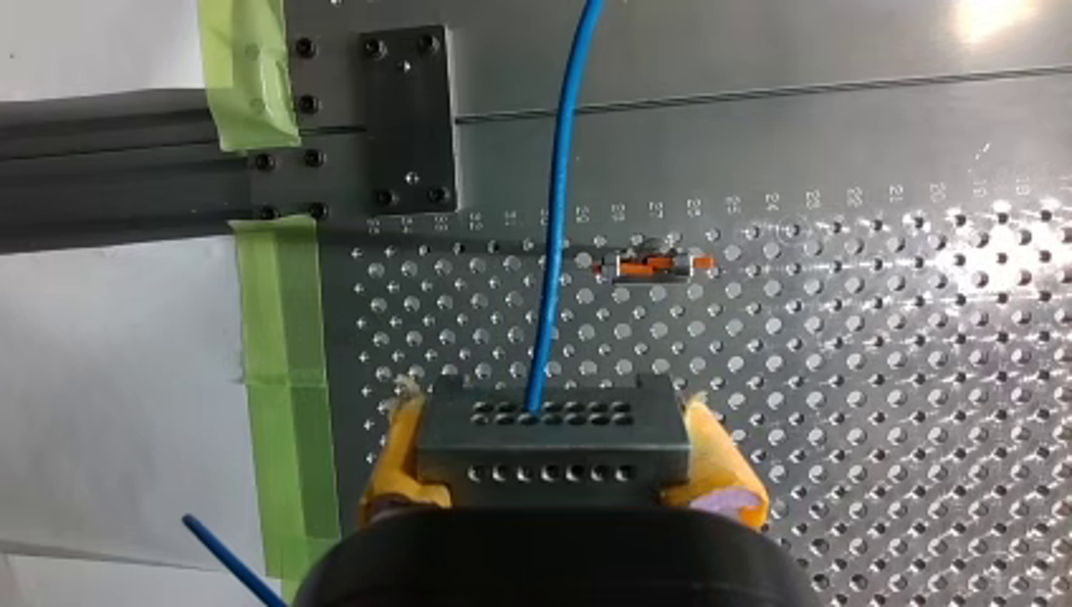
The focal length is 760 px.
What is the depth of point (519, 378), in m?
0.428
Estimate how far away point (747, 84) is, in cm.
39.4
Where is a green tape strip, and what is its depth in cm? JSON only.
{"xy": [254, 107], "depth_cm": 43.2}
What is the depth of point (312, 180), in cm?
43.6
